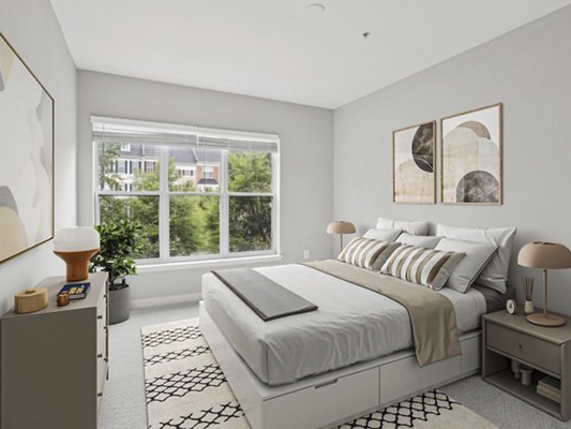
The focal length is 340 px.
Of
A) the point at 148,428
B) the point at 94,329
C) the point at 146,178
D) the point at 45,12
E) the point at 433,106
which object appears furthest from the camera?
the point at 146,178

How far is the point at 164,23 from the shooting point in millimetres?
2784

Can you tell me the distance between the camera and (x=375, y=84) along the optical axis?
413 cm

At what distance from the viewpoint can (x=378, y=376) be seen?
83.9 inches

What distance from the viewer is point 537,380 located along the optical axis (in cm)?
244

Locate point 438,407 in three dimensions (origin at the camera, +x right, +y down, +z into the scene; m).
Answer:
(1.00, 1.25, 2.20)

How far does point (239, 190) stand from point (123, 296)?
197 cm

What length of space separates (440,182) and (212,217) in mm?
2848

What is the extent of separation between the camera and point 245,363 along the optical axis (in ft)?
6.94

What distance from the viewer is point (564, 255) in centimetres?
221

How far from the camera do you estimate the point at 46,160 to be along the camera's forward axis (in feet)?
7.70

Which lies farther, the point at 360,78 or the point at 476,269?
the point at 360,78

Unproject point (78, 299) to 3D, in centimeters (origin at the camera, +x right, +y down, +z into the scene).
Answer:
(-110, 45, 184)

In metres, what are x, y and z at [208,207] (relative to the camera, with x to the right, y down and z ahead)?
(-1.03, -0.09, 4.59)

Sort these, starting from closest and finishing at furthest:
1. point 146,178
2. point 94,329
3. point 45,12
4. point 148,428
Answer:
1. point 94,329
2. point 148,428
3. point 45,12
4. point 146,178

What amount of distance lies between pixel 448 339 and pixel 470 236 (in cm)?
109

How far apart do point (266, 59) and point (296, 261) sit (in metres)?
2.82

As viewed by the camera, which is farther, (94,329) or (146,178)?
(146,178)

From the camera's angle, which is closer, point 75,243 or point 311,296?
point 75,243

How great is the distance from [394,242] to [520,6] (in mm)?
2186

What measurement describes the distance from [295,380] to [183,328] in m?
1.94

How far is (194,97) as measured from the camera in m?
4.31

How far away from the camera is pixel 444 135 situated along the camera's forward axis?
348cm
